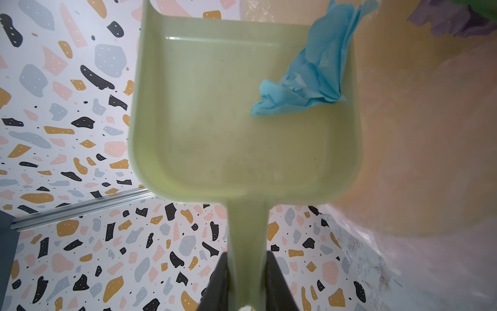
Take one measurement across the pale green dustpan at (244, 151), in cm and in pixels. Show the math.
Physical size ≈ 14.1 cm
Edge pixels: (230, 275), (259, 23)
Size in the image = √((259 - 230)² + (275 - 23)²) = 254 px
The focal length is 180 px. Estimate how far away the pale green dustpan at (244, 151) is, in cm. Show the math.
Distance = focal length · physical size / size in the image = 180 · 14.1 / 254 = 10.0 cm
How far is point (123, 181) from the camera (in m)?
0.585
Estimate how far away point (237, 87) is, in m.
0.113
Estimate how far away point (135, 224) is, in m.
0.597
